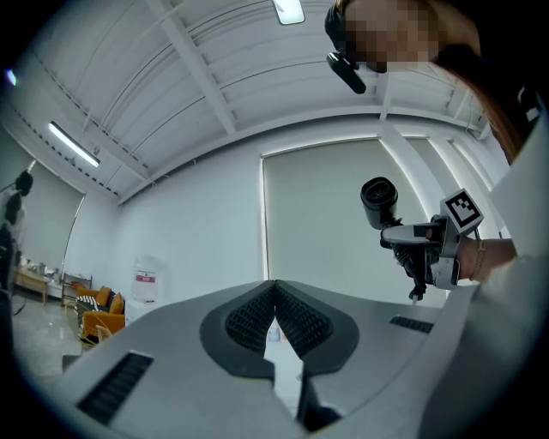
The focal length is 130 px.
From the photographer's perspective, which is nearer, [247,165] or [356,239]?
[356,239]

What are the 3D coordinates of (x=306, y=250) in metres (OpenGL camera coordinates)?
(0.291, -0.283, -1.128)

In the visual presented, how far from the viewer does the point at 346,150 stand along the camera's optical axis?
1.47 meters

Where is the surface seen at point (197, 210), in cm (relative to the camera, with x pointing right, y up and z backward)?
(-96.9, 11.4, -150.4)

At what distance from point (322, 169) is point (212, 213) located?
4.593 feet

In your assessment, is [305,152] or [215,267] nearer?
[215,267]

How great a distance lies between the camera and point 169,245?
1.39 metres

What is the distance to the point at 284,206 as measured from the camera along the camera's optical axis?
4.451ft

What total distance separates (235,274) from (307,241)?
2.366 ft

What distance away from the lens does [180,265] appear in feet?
4.07

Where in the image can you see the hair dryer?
(377, 200)

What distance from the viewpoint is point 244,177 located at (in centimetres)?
153.8

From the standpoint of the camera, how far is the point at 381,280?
0.87 m

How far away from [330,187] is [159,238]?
236.0 centimetres

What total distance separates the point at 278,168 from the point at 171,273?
1.83 meters

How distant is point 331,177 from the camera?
1.36m

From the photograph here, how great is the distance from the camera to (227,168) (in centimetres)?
168.7

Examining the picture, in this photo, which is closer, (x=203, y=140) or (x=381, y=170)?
(x=381, y=170)
